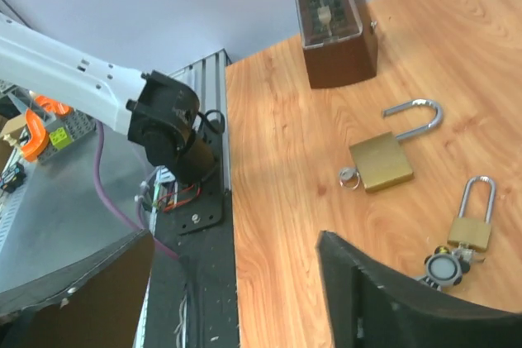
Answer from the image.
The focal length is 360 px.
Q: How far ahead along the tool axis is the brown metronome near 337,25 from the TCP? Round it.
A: I'd say 0.36 metres.
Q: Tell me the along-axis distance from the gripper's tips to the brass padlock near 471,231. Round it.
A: Roughly 0.09 metres.
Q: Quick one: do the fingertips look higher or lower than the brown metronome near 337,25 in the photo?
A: The fingertips are lower in the photo.
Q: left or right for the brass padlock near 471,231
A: The answer is right.
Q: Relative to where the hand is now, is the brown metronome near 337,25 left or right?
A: Should be right.
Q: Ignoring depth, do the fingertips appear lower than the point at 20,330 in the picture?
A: No.
